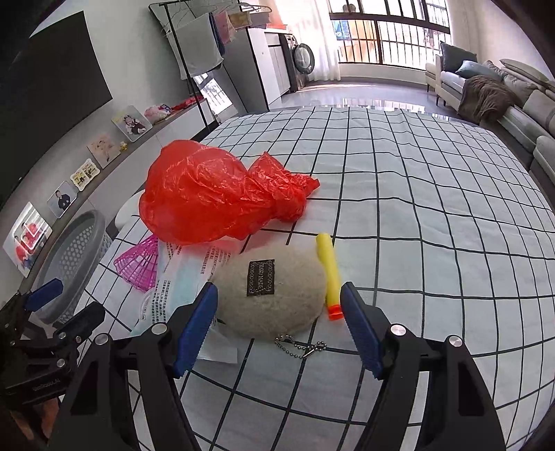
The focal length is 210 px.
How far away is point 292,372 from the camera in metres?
0.117

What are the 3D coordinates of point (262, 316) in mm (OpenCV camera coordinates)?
(-9, 44, 112)

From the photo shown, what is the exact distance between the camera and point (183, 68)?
87.2 cm

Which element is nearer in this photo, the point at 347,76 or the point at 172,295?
the point at 172,295

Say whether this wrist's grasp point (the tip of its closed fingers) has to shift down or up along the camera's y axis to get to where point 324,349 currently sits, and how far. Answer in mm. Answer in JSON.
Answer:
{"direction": "down", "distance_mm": 37}

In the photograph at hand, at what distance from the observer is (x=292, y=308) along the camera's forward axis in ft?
0.367

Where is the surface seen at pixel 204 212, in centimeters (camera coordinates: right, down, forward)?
(-4.7, -1.5, 13.0)

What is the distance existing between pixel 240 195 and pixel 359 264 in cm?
10.2

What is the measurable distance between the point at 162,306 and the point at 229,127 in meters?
0.431

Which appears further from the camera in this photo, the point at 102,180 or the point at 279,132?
the point at 102,180

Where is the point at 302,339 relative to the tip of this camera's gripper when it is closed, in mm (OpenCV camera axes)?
(15, 32, 1)

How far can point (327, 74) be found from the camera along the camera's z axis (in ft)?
7.674

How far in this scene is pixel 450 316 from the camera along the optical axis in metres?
0.108

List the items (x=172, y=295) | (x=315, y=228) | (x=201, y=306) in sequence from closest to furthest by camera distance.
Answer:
1. (x=201, y=306)
2. (x=172, y=295)
3. (x=315, y=228)

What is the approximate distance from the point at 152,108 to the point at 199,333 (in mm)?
1519

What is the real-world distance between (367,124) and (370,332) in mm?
355

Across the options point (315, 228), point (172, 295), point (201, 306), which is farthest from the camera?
point (315, 228)

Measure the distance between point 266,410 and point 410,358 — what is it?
3.89 inches

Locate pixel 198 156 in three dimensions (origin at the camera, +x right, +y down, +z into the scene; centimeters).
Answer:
(-5.3, -5.3, 12.9)

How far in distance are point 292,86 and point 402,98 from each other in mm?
1364

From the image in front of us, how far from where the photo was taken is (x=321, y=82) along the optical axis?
7.995 feet

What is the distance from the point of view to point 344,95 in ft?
6.290

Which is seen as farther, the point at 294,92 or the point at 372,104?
the point at 294,92

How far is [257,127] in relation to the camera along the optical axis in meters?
0.387

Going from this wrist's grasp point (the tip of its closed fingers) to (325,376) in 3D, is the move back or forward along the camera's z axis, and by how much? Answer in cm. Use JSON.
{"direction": "back", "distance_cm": 1.9}

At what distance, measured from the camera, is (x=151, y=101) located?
1.098m

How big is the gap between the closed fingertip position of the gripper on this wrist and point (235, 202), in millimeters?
68
